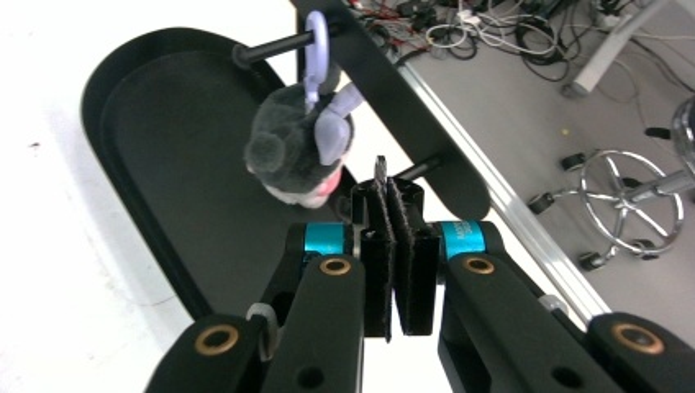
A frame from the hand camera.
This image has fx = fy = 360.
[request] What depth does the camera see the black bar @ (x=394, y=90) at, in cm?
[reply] 13.0 cm
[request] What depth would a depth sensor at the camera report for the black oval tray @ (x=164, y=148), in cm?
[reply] 29.8 cm
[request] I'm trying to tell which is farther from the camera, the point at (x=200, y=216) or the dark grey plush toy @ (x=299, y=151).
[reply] The point at (x=200, y=216)
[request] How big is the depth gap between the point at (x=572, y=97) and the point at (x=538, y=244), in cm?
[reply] 25.4 cm
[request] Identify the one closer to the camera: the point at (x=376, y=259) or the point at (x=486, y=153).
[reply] The point at (x=376, y=259)
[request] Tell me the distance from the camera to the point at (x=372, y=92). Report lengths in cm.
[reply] 13.9 cm
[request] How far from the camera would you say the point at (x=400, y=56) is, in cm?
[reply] 123.5 cm
